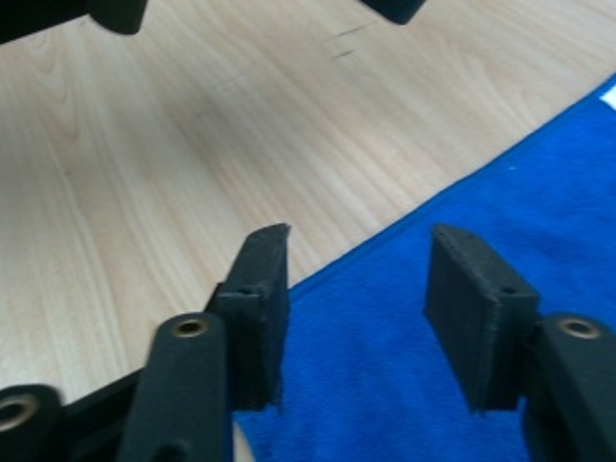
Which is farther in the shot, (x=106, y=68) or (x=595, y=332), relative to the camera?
(x=106, y=68)

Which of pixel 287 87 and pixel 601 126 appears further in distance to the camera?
pixel 287 87

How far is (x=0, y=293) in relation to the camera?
0.198 metres

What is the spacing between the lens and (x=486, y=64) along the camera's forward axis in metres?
0.254

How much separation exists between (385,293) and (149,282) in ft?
0.349

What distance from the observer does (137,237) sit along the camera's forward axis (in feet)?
0.681

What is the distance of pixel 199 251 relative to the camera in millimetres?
199

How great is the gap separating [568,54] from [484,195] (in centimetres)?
13.2

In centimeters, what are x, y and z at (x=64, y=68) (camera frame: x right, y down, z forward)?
(-16.9, -11.3, 29.6)

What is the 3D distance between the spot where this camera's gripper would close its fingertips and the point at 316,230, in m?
0.088

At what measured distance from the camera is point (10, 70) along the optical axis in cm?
30.2

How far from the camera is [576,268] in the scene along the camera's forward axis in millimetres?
171

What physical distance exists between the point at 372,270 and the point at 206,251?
0.078 meters

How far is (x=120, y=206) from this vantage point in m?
0.220

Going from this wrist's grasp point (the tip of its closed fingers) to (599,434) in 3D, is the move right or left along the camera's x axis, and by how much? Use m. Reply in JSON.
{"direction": "right", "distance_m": 0.020}

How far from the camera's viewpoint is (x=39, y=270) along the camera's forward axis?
0.666ft

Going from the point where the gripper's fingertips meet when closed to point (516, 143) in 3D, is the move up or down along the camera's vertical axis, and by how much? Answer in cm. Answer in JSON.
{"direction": "up", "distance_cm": 5.2}

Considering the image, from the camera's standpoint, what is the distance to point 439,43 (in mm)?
269

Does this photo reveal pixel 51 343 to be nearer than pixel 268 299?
No

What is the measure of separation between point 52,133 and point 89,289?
0.120 meters

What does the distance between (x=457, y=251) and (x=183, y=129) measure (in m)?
0.203

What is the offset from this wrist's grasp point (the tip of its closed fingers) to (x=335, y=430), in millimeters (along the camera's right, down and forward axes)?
(-3, 65, 37)

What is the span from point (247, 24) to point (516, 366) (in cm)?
30.2

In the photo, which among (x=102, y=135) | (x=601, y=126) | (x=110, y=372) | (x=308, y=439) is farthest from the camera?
(x=102, y=135)

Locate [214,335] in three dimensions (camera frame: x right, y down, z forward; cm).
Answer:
(-1.5, 1.7, 6.6)

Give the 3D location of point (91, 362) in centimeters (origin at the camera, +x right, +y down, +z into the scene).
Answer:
(-8.9, 5.4, 17.4)

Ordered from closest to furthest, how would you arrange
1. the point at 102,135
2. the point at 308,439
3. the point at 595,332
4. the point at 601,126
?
the point at 595,332
the point at 308,439
the point at 601,126
the point at 102,135
